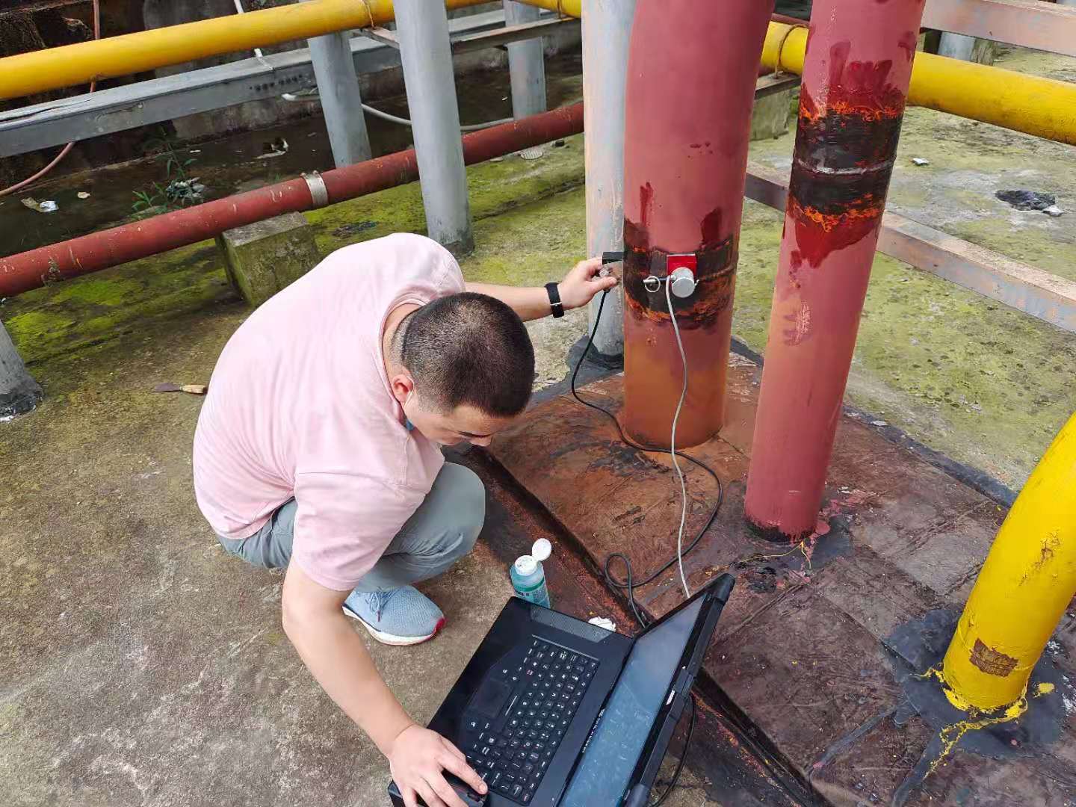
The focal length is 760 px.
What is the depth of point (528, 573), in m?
1.672
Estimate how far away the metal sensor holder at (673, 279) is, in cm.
171.1
